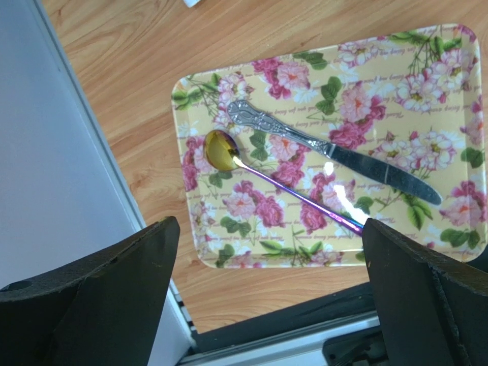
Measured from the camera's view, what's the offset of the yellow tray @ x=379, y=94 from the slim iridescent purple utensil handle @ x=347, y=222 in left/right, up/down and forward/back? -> Right 25 mm, up 124 mm and back 26 mm
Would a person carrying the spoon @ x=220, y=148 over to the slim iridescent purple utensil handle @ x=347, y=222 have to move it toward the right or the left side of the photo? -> Right
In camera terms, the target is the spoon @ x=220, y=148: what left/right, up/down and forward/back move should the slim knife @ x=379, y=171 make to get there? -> Left 159 mm, up 26 mm and forward 33 mm
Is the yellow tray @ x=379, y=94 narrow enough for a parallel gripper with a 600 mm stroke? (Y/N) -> Y
